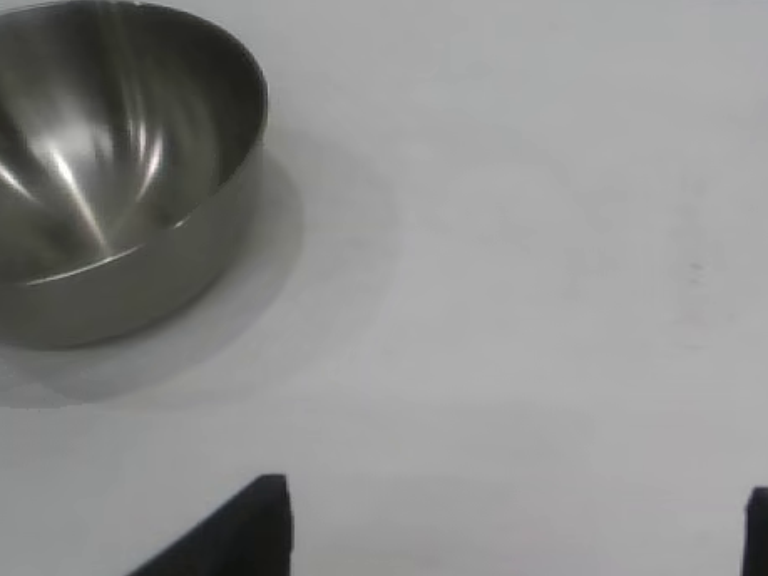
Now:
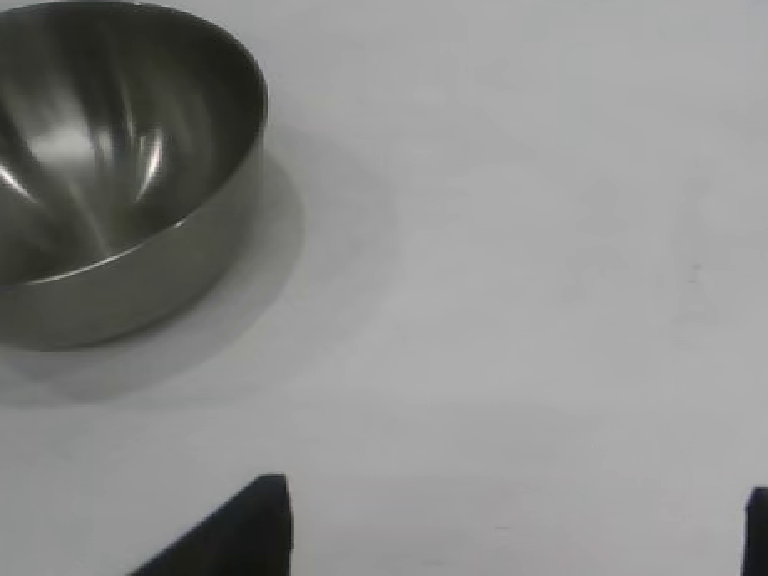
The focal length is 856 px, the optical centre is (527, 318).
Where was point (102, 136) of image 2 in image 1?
[103, 136]
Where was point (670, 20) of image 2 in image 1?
[670, 20]
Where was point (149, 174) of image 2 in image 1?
[150, 174]
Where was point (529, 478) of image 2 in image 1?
[528, 477]
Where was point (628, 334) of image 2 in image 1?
[627, 333]
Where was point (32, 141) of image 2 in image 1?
[33, 141]
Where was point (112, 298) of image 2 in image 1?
[113, 298]
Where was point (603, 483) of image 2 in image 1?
[602, 482]
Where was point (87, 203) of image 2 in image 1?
[88, 203]
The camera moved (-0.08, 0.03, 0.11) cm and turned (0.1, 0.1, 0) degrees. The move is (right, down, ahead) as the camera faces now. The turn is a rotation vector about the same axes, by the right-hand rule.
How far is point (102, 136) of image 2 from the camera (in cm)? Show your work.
Match in image 1: (103, 136)
Lens distortion: small
Corrected for the turn = (103, 136) rotated by (-0.1, -0.1, 0) degrees = (101, 137)
Disparity in x = 101 - 102 = -1 px, too small to triangulate
Estimated depth ≈ 50.0 cm
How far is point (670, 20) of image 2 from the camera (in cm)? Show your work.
Match in image 1: (670, 20)
Lens distortion: small
Corrected for the turn = (670, 20) rotated by (-0.1, -0.1, 0) degrees = (668, 22)
Disparity in x = 668 - 670 = -2 px, too small to triangulate
Estimated depth ≈ 63.5 cm
